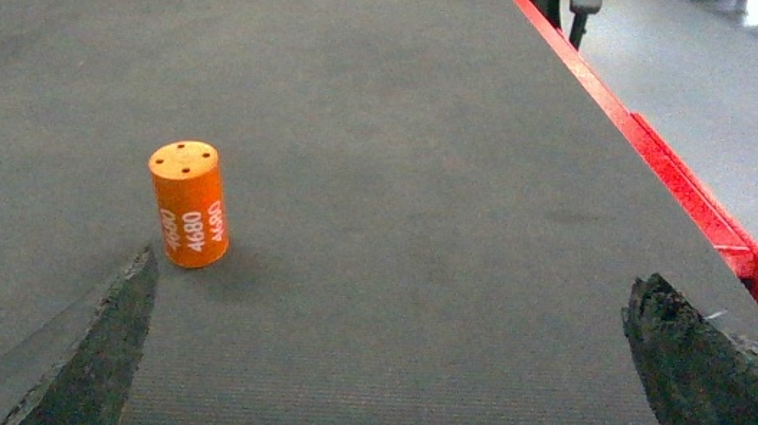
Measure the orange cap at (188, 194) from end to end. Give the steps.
Physical span: about 8.9 cm
Endpoints: (180, 143), (201, 266)
Apparent span = sqrt((201 - 180)^2 + (266 - 143)^2) = 125 px
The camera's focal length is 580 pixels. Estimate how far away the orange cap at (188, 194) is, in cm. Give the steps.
Distance from the camera = focal length * physical span / apparent span = 580 * 8.9 / 125 = 41.3 cm
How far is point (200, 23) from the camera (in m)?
0.863
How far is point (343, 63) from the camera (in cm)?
74.3
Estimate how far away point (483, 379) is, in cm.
34.2
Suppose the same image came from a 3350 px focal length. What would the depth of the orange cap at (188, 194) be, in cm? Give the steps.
Distance from the camera = focal length * physical span / apparent span = 3350 * 8.9 / 125 = 238.5 cm
